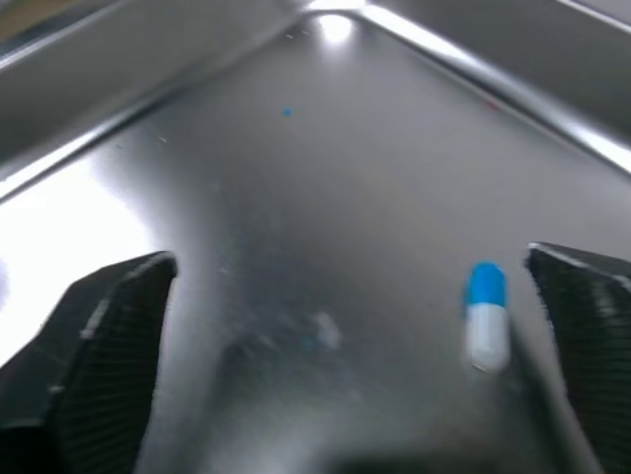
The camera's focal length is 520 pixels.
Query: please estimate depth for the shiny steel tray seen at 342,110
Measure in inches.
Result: 5.9 in from the camera.
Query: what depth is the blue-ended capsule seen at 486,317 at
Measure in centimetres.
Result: The camera is 10.6 cm from the blue-ended capsule seen at 486,317.
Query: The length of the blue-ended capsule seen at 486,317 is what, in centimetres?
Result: Probably 2.4 cm.
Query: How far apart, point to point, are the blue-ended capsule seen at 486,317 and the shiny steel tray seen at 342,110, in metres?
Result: approx 0.073 m
